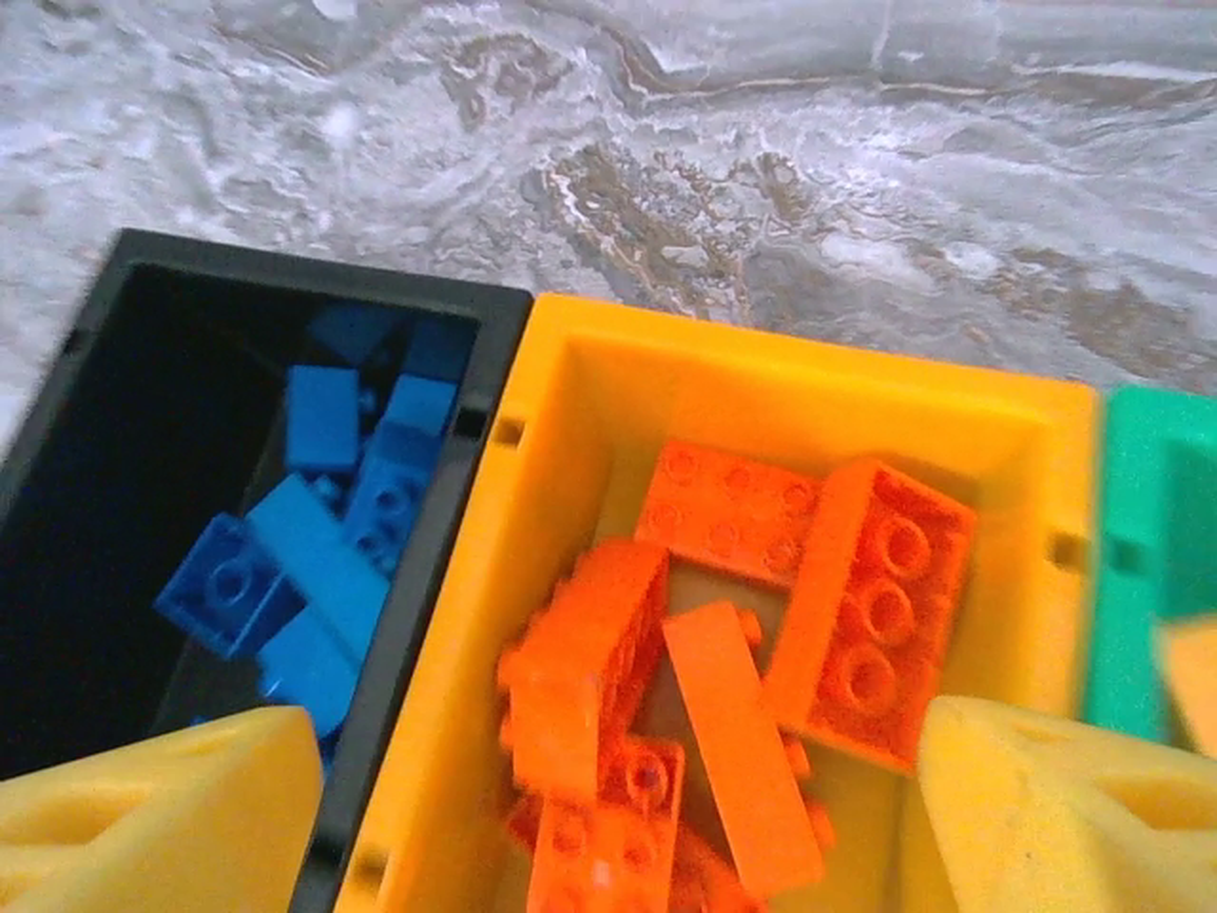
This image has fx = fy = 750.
(1) Is the blue lego at pixel <324, 394> the wrong answer to 'which is more to the left in this image, the blue lego at pixel <324, 394> or the orange brick at pixel <733, 514>?'
Solution: no
(2) If a sheet were pulled sideways across the picture so it covered the blue lego at pixel <324, 394> before the orange brick at pixel <733, 514>, which side would it come from, right or left?
Solution: left
